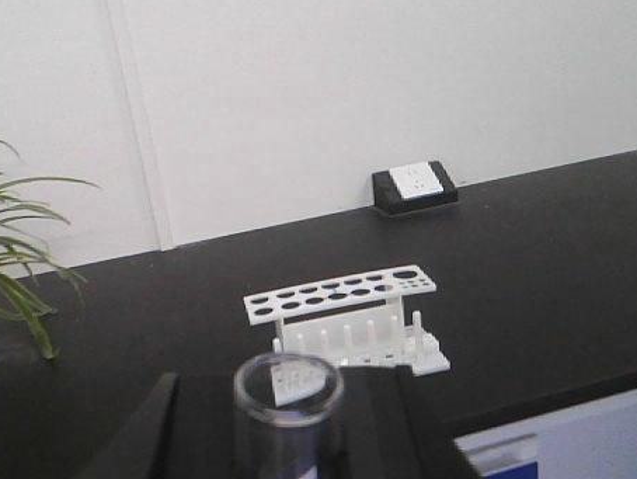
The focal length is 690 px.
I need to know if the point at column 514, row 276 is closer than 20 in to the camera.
Nope.
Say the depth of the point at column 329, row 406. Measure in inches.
3.9
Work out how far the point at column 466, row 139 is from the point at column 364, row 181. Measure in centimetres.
24.2
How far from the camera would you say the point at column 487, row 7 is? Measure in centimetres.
142.8
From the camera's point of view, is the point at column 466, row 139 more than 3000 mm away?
Nope.
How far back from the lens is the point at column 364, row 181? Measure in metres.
1.465
